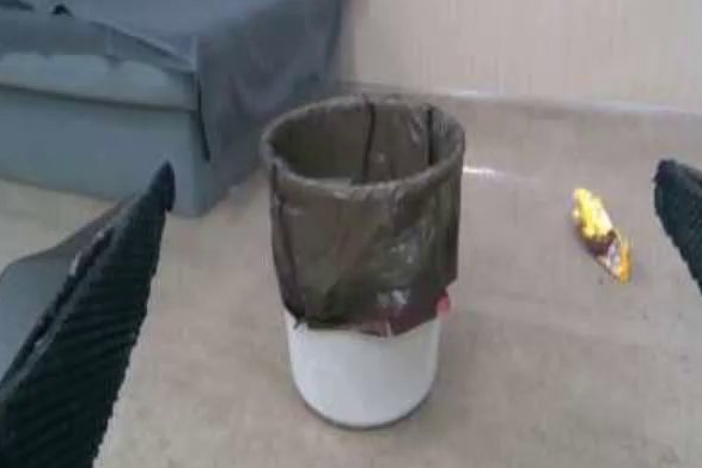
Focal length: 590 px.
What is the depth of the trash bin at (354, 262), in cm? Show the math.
Physical span ~ 21.1 cm
Edge pixels: (274, 262), (456, 262)
Span in pixels = 456 - 274 = 182 px
Distance from the camera = focal length * physical span / span in pixels = 590 * 21.1 / 182 = 68.4 cm
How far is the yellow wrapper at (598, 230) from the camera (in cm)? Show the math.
Physical span ~ 17.5 cm
Edge pixels: (572, 192), (630, 278)
Span in pixels = sqrt((630 - 572)**2 + (278 - 192)**2) = 104 px
Distance from the camera = focal length * physical span / span in pixels = 590 * 17.5 / 104 = 99.3 cm
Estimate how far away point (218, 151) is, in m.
1.156
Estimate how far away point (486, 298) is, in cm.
94.1
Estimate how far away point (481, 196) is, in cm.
123.9
